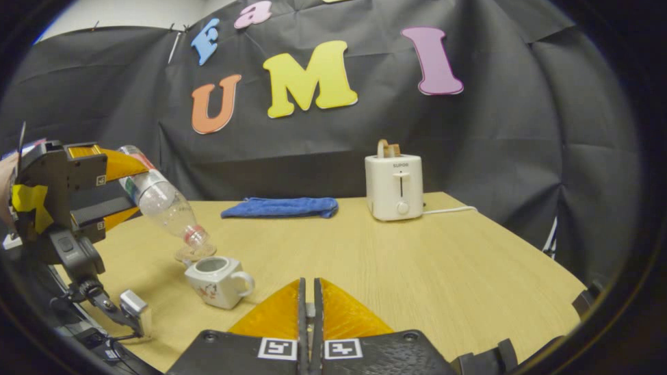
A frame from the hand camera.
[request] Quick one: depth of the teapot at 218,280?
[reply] roughly 191 mm
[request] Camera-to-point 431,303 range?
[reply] roughly 196 mm
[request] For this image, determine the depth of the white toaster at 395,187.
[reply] roughly 467 mm
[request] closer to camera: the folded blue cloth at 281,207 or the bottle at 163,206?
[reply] the bottle
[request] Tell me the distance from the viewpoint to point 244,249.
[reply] roughly 387 mm
